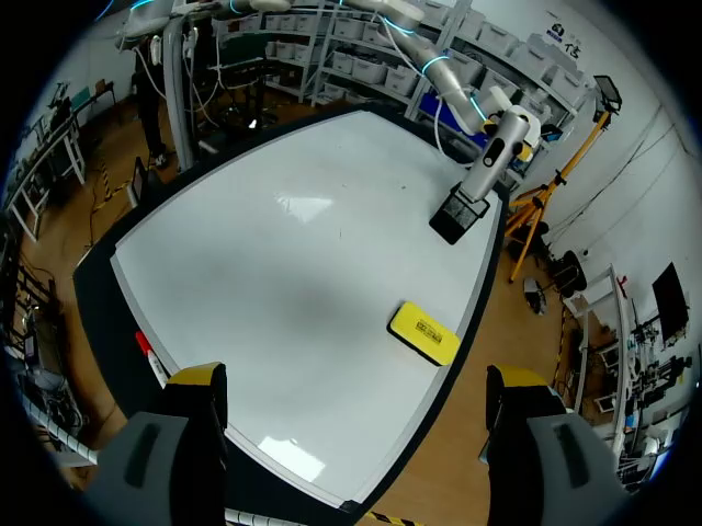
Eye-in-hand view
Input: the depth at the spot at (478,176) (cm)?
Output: 33.7cm
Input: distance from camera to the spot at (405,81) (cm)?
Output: 152.8cm
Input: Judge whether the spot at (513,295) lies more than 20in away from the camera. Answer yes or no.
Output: Yes
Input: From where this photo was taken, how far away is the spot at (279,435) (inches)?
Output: 8.6in
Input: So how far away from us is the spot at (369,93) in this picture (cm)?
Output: 190.1cm
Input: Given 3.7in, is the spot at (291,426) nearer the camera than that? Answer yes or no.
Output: No
